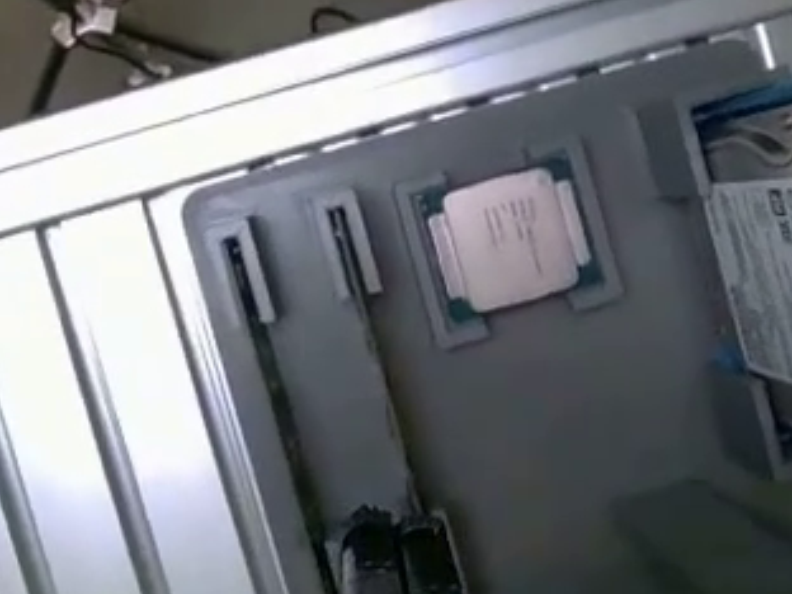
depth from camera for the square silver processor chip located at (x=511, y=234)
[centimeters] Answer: 33.1 cm
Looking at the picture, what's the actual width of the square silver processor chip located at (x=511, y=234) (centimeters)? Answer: 5.0 cm
